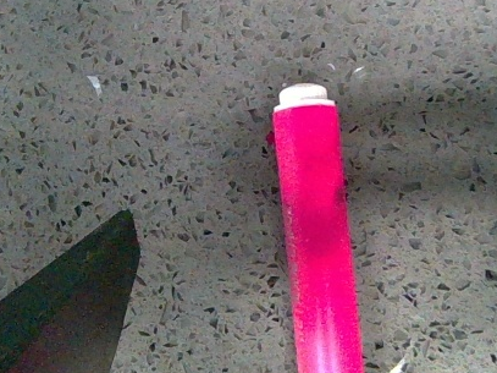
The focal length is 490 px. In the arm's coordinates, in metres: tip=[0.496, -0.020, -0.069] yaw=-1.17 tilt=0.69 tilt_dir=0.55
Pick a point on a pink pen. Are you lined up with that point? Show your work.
Pink pen: at (320, 246)
Where the gripper would land if lowered vertically: (328, 225)
Offset right in the picture ≈ -0.002 m
Offset up in the picture ≈ -0.005 m
Picture right, in the arm's axes = (cos(yaw), sin(yaw)) = (cos(-1.17), sin(-1.17)) = (0.390, -0.921)
Picture up, in the arm's axes = (-sin(yaw), cos(yaw)) = (0.921, 0.390)
Move = offset right × picture right + offset up × picture up = -0.002 × (0.390, -0.921) + (-0.005) × (0.921, 0.390) = (-0.005, 0.000) m
Goal = tip + move = (0.496, -0.020) + (-0.005, 0.000) = (0.491, -0.020) m
Distance to move = √((-0.005)² + 0.000²) = 0.005 m
Lined up (within 0.02 m)? 0.005 < 0.02, so yes
